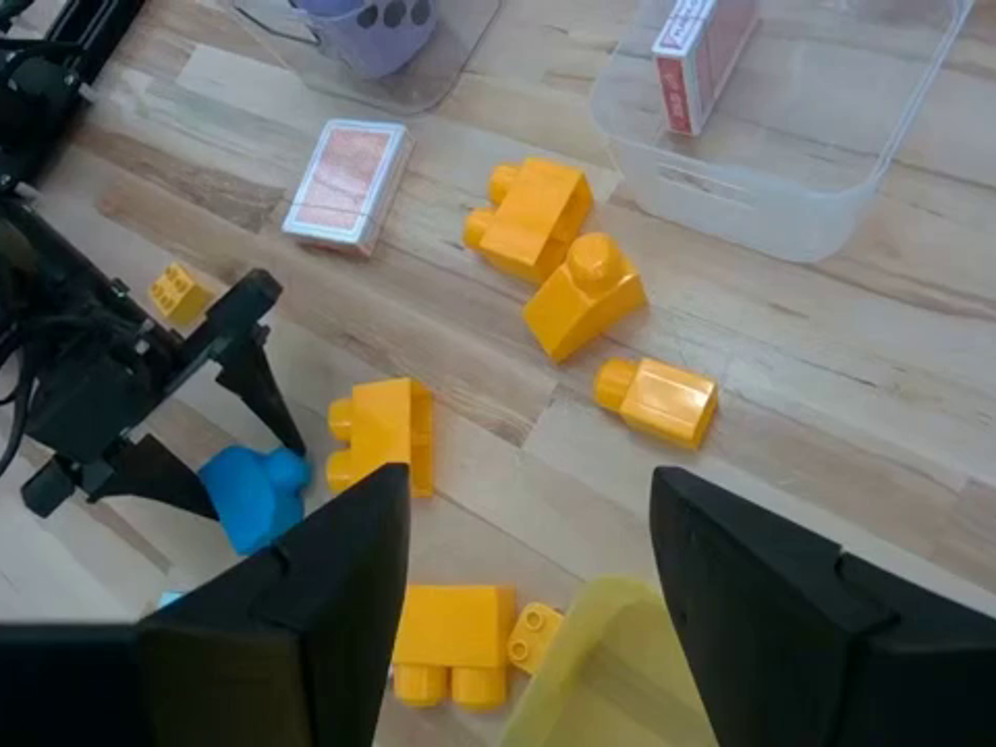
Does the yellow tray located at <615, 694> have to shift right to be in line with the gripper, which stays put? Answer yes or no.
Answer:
No
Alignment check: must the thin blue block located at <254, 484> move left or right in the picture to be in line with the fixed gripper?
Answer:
Right
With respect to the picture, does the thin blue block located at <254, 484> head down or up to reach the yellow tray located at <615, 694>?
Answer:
Down
